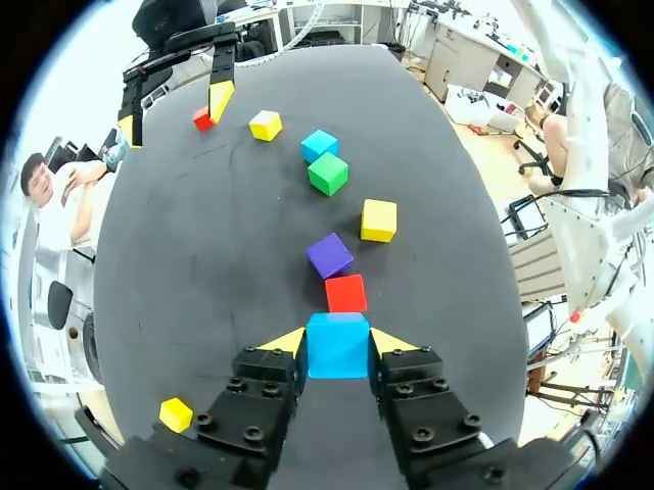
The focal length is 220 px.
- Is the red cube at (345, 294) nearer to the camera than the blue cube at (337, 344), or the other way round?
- The blue cube is closest.
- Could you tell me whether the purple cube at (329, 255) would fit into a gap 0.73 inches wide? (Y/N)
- N
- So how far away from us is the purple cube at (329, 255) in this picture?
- The purple cube at (329, 255) sits about 7.1 inches away.
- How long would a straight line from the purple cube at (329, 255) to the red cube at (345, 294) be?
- They're about 1.4 inches apart.
